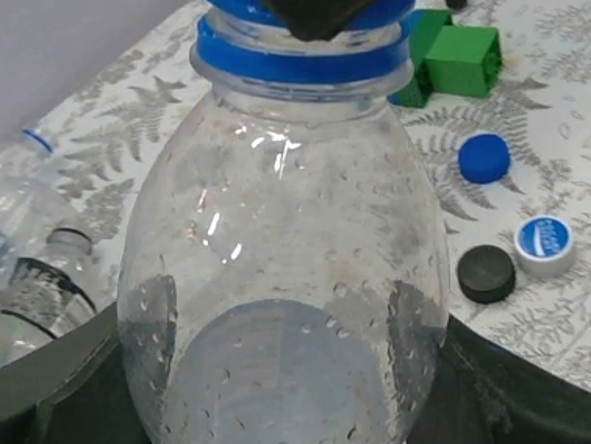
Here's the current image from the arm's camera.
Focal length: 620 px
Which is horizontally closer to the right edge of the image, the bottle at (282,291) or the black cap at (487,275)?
the black cap
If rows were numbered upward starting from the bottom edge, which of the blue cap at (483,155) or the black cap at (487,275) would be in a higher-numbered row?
the blue cap
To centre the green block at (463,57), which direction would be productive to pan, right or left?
right
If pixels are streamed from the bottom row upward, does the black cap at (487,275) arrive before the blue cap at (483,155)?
yes
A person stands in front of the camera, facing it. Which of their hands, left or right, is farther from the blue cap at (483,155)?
right
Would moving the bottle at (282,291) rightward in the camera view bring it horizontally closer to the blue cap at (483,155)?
yes
